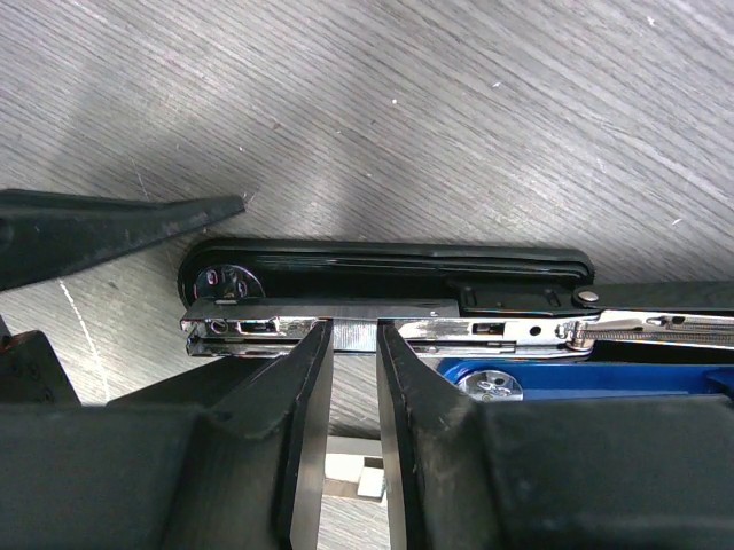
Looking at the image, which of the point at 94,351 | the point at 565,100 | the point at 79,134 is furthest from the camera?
the point at 94,351

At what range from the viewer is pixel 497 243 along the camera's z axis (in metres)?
0.17

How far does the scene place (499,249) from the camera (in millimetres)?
166

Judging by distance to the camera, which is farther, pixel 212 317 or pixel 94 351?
pixel 94 351

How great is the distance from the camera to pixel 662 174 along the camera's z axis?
15.0 centimetres

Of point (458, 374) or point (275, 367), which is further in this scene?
point (458, 374)

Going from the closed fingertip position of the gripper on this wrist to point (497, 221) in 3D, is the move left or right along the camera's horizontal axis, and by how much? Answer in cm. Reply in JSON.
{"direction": "right", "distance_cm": 5.1}

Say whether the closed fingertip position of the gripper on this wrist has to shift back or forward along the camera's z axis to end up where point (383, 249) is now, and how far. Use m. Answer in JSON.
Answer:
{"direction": "forward", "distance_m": 0.021}

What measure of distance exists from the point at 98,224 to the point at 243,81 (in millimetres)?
69

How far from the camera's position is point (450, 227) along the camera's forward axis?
6.51 inches

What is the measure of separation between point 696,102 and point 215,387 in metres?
0.18

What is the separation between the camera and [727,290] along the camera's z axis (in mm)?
159

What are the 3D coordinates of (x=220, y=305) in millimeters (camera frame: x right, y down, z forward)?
(-50, 9, 162)

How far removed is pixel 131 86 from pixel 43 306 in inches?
4.35

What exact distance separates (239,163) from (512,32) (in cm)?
10.0

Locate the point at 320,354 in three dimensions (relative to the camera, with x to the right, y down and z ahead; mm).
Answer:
(-10, 19, 116)

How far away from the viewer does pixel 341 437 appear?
0.708 ft

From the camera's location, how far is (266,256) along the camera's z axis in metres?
0.17

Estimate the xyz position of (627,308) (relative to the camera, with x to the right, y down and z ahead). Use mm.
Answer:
(87, 9, 146)

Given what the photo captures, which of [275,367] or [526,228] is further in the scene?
[526,228]

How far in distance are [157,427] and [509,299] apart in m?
0.14

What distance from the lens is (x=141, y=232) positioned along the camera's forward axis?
126 mm

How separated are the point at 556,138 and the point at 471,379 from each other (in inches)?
4.10

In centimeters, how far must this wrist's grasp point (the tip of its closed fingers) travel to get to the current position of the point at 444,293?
4.0

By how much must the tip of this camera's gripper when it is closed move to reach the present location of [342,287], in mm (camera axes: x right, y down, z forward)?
(-5, -15, 22)

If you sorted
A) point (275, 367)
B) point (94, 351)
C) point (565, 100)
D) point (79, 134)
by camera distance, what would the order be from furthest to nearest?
1. point (94, 351)
2. point (79, 134)
3. point (565, 100)
4. point (275, 367)

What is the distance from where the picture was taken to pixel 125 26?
0.480ft
